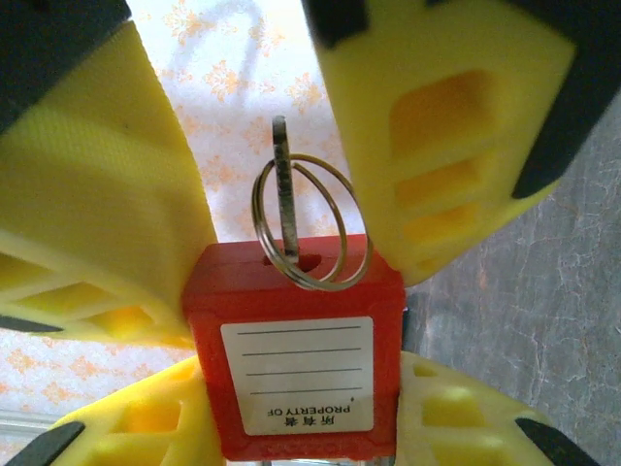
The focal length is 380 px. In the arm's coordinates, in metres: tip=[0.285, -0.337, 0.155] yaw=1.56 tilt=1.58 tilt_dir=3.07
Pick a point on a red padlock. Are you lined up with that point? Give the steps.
Red padlock: pixel (296, 379)
Where the gripper would land, going straight down: right of the picture
Gap right in the picture ≈ 0.015 m (measured parallel to the ground, though from here the point appears left of the landing spot)
Gap up in the picture ≈ -0.019 m
Picture right, in the arm's axes = (cos(yaw), sin(yaw)) = (cos(1.56), sin(1.56)) = (0.011, 1.000)
Picture up, in the arm's axes = (-sin(yaw), cos(yaw)) = (-1.000, 0.011)
Move = gap right × picture right + gap up × picture up = 0.015 × (0.011, 1.000) + (-0.019) × (-1.000, 0.011) = (0.019, 0.015) m
New position = tip + move = (0.285, -0.337) + (0.019, 0.015) = (0.304, -0.322) m
Length of the move = √(0.019² + 0.015²) = 0.024 m
Lined up (within 0.02 m)? 0.024 ≥ 0.02, so no
